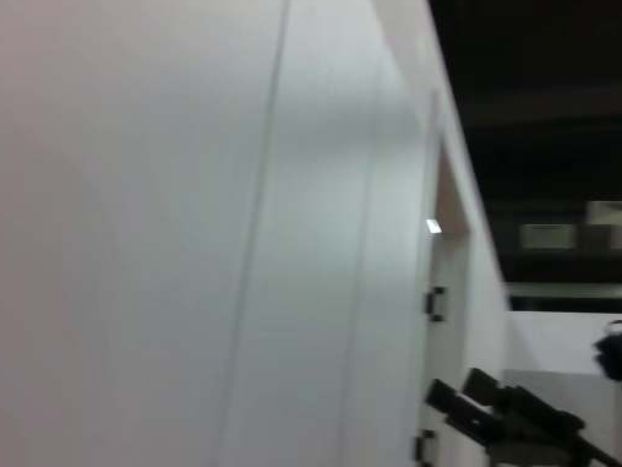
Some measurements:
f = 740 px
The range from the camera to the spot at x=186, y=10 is 67.9 centimetres.
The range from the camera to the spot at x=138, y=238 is 58.8 centimetres.
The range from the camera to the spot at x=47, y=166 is 48.9 centimetres.
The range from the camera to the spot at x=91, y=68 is 54.1 centimetres.
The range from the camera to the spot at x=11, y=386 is 44.3 centimetres.
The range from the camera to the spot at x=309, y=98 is 99.9 centimetres.
